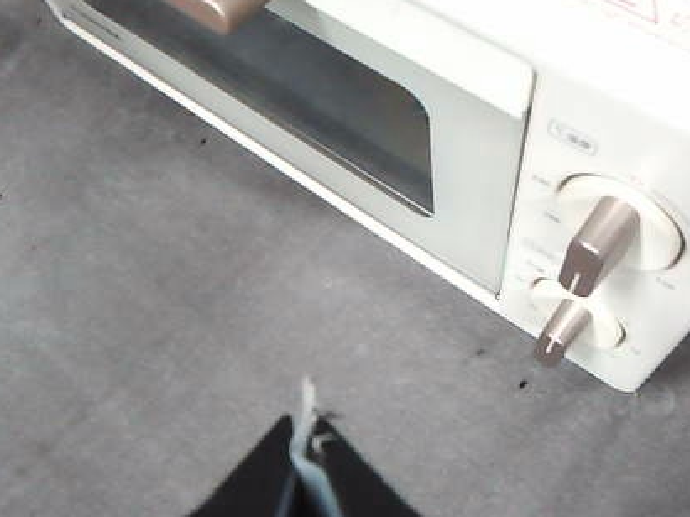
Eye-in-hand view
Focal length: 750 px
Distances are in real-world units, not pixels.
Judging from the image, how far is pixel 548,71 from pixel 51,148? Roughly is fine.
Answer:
~33 cm
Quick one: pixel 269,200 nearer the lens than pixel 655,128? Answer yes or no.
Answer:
no
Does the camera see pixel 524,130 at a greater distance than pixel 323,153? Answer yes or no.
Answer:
no
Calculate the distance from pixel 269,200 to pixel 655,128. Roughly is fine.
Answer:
Estimated: 25 cm.
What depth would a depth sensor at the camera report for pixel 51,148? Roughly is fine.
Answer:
Pixel 51,148 sits about 43 cm away.
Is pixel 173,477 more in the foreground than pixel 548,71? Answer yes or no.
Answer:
no
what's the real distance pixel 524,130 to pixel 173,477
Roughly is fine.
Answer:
I'd say 23 cm.
